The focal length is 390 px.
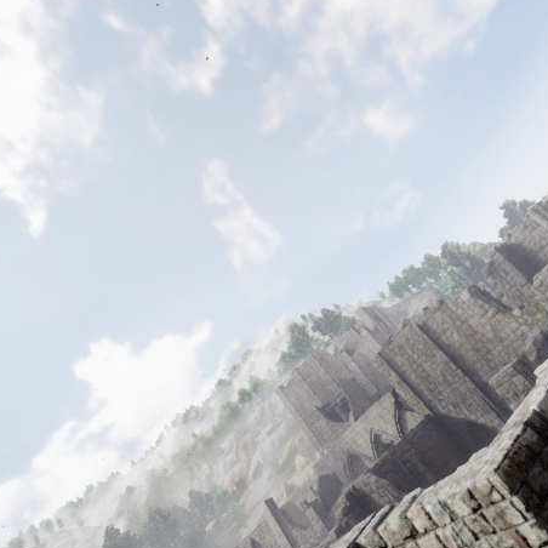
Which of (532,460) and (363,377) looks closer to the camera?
(532,460)

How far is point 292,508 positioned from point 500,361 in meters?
51.0

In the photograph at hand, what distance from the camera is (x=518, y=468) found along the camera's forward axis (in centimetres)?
545

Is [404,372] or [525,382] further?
[404,372]

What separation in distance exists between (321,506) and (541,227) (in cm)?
3425

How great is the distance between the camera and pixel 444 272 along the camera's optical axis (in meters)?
65.5

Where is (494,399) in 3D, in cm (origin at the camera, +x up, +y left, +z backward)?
(-869, -1529, -2627)

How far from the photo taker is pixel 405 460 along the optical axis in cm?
2672

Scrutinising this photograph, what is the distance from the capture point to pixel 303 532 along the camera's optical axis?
136ft

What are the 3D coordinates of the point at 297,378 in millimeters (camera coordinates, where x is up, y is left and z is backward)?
(-17556, -4213, -65130)

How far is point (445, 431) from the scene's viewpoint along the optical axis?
29695mm

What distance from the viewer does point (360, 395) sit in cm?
5282

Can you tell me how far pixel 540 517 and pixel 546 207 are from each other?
30.6 meters

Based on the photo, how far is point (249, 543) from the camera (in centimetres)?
4597

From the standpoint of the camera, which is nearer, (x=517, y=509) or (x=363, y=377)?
(x=517, y=509)

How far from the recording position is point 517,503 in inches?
204

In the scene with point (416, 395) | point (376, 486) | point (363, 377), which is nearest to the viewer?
point (376, 486)

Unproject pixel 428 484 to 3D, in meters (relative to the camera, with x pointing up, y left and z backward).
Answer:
(-14.13, -10.47, -25.88)

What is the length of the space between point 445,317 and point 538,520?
24210mm

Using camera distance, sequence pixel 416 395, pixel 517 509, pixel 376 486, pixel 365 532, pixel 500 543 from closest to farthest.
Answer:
pixel 517 509
pixel 500 543
pixel 365 532
pixel 376 486
pixel 416 395

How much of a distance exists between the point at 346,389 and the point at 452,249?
3387 centimetres

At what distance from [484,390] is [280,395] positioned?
44806 mm

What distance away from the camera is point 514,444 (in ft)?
18.8
